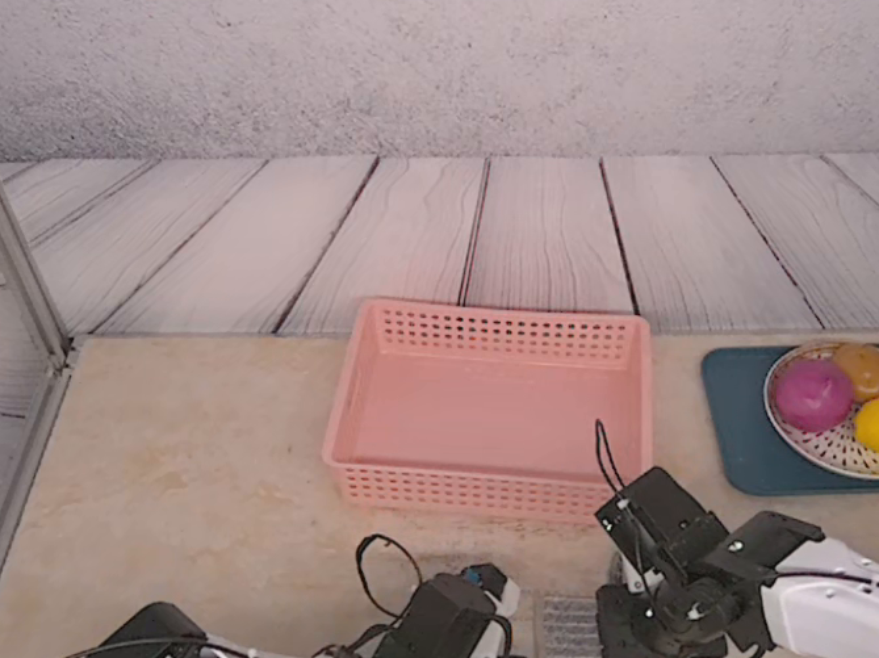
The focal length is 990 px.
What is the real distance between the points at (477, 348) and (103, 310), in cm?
47.8
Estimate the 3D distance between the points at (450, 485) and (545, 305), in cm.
32.0
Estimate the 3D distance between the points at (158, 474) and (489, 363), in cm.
40.6
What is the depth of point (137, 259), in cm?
118.9
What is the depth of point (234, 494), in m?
1.093
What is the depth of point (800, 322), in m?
1.269
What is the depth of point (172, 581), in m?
1.025
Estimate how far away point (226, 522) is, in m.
1.072
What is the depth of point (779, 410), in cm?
111.9
